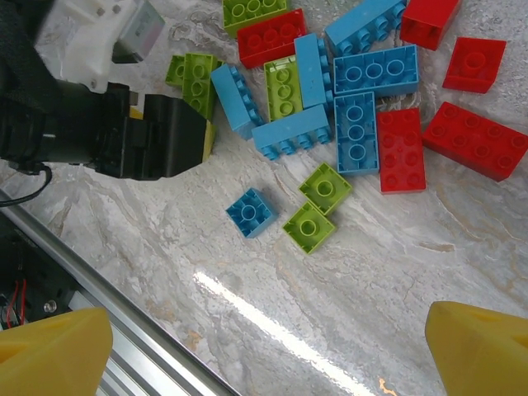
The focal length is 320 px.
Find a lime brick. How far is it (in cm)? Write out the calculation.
Pixel: (308, 227)
Endpoints: (295, 214), (322, 241)
Size in pixels = sqrt((322 - 295)^2 + (241 - 214)^2) = 38 px
Physical size ≈ 3.1 cm
Depth = focal length * physical size / size in pixels = 320 * 3.1 / 38 = 26.1 cm
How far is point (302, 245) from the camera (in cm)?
26.1
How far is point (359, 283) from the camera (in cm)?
26.2
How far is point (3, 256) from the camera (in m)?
0.36
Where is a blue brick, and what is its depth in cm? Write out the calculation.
Pixel: (241, 110)
Endpoints: (221, 66), (251, 133)
Size in pixels = sqrt((251 - 221)^2 + (133 - 66)^2) = 73 px
Physical size ≈ 6.7 cm
Depth = focal length * physical size / size in pixels = 320 * 6.7 / 73 = 29.4 cm
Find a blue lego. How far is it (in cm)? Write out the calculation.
Pixel: (252, 212)
Endpoints: (238, 198), (264, 228)
Size in pixels = sqrt((264 - 238)^2 + (228 - 198)^2) = 40 px
Physical size ≈ 3.5 cm
Depth = focal length * physical size / size in pixels = 320 * 3.5 / 40 = 28.0 cm
